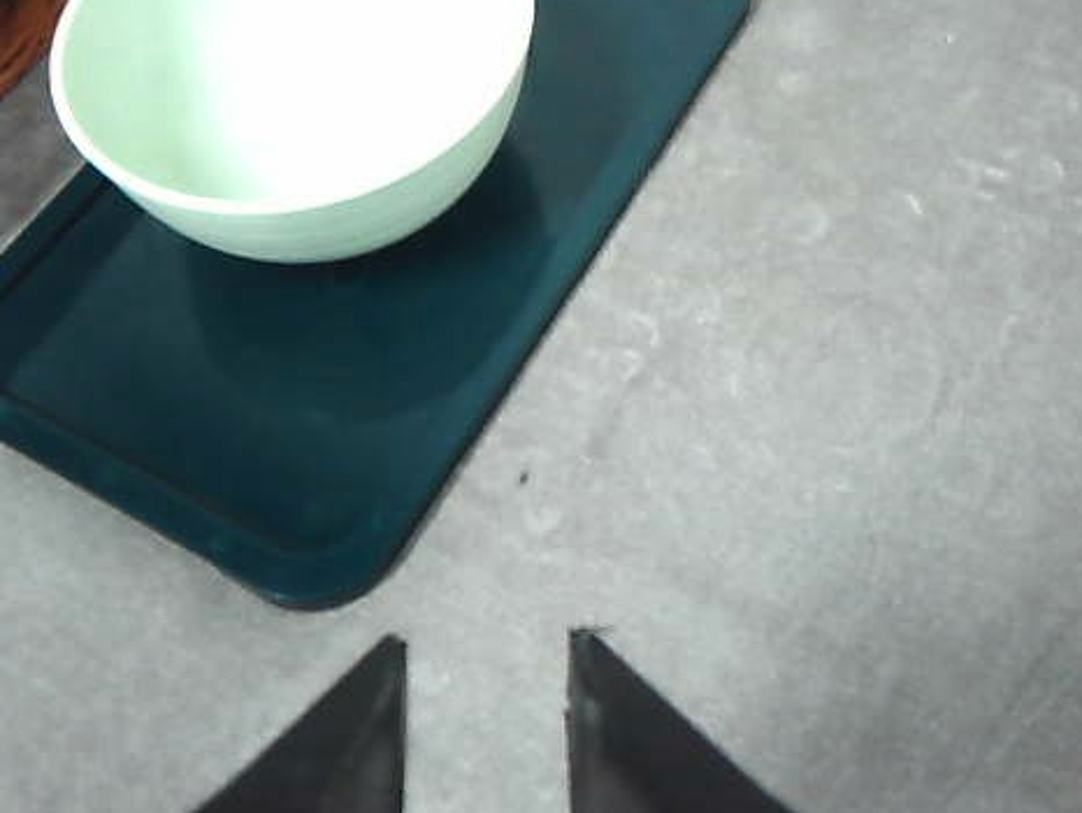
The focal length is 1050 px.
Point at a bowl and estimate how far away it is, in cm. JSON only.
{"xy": [291, 59], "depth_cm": 33.7}
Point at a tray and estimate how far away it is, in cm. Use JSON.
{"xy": [282, 416], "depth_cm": 29.8}
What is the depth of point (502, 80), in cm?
27.1
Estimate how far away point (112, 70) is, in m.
0.300
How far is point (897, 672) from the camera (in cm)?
25.4
